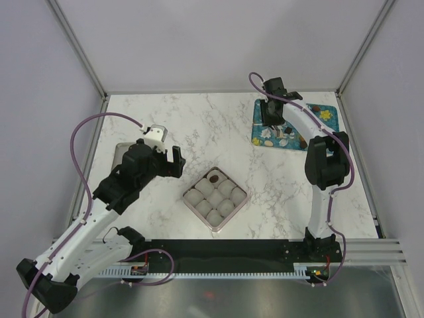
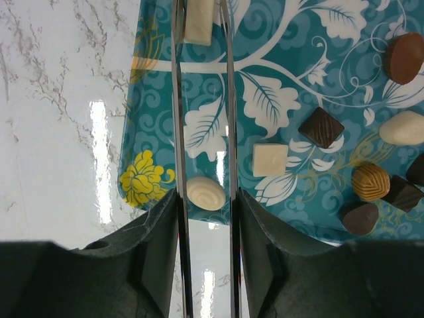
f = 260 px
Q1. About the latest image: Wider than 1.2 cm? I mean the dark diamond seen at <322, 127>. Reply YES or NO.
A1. YES

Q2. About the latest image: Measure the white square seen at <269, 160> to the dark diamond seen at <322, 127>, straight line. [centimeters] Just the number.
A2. 5.1

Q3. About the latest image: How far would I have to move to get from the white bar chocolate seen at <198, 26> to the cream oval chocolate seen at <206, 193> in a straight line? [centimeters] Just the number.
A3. 13.3

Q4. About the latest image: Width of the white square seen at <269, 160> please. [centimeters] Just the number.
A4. 2.8

